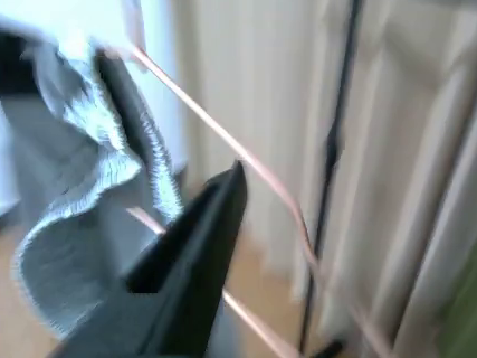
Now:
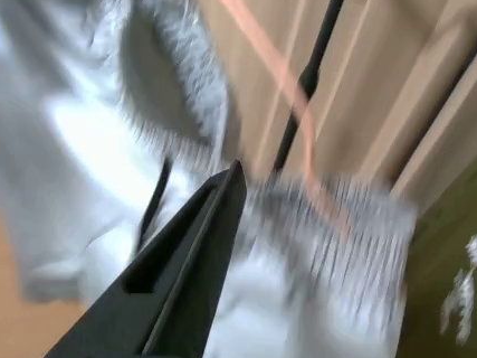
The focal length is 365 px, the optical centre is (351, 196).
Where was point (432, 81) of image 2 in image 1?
[449, 122]
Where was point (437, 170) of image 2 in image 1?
[473, 205]
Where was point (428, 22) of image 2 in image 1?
[433, 74]
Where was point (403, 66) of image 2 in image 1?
[419, 115]
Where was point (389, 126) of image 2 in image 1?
[418, 173]
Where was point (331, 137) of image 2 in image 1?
[366, 194]
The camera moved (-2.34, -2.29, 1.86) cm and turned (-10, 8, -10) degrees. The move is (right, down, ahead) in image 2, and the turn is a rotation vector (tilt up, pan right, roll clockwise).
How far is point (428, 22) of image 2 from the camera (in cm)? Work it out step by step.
Match in image 1: (433, 74)
Lens distortion: small
Without the rotation = (433, 74) rotated by (10, -8, 10) degrees = (411, 16)
Disparity in x = 411 - 428 = -17 px
Pixels from centre = 411 - 351 = 60 px
Depth = (focal length * move right - pixels from centre * move ahead) / disparity = (365 * (-2.34) - 60 * 1.86) / (-17) = (-854.1 - 111.6) / (-17) = -965.7 / (-17) = 56.8 cm
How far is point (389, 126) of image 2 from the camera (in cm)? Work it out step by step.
Match in image 1: (418, 173)
Lens distortion: small
Without the rotation = (418, 173) rotated by (10, -8, 10) degrees = (376, 117)
Disparity in x = 376 - 389 = -13 px
Pixels from centre = 376 - 351 = 25 px
Depth = (focal length * move right - pixels from centre * move ahead) / disparity = (365 * (-2.34) - 25 * 1.86) / (-13) = (-854.1 - 46.5) / (-13) = -900.6 / (-13) = 69.3 cm
